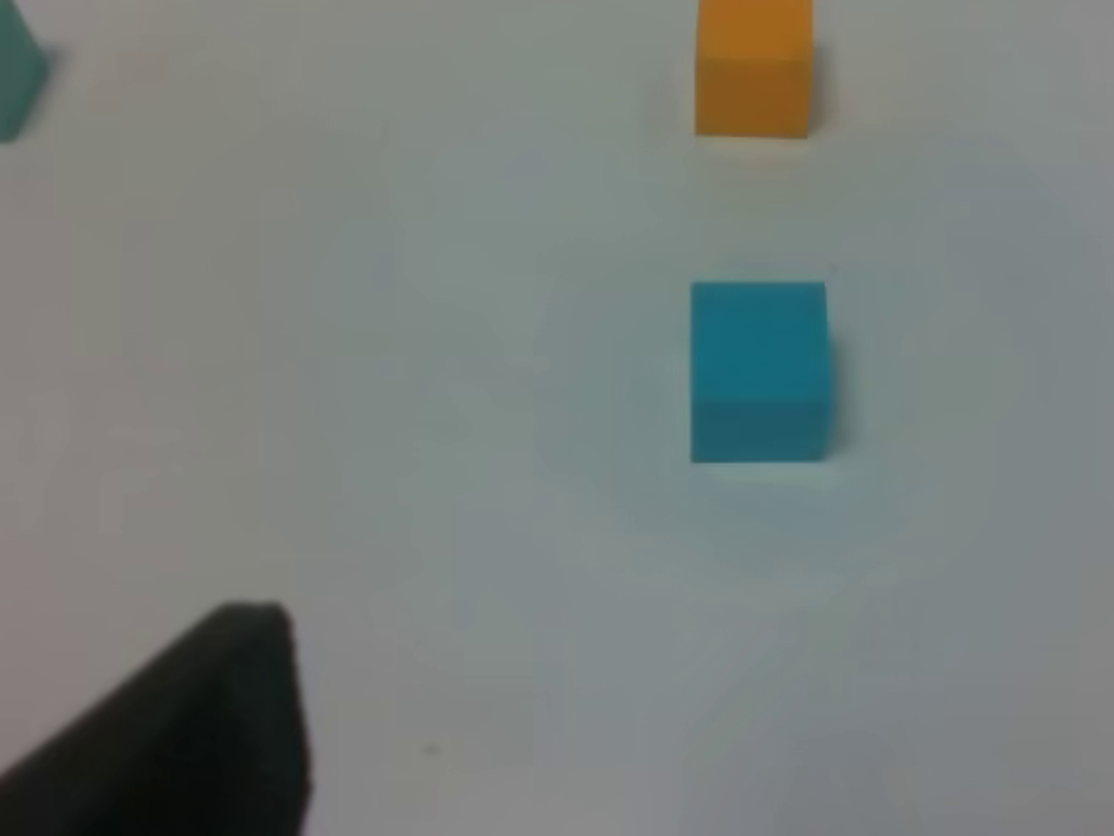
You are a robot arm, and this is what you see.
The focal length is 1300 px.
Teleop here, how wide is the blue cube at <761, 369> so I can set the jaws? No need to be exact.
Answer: I'd put it at 4 centimetres.
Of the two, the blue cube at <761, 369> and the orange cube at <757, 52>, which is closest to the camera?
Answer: Pretty sure it's the blue cube.
